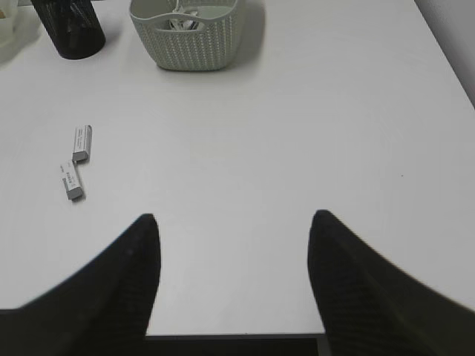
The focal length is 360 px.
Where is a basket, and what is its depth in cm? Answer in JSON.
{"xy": [206, 47], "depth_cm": 49.0}
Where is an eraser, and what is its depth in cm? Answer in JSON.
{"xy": [83, 136], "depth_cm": 45.5}
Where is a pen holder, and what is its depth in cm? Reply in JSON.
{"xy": [71, 24], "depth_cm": 54.5}
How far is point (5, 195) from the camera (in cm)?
42.0
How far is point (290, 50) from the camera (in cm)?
54.4
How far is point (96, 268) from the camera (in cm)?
8.5
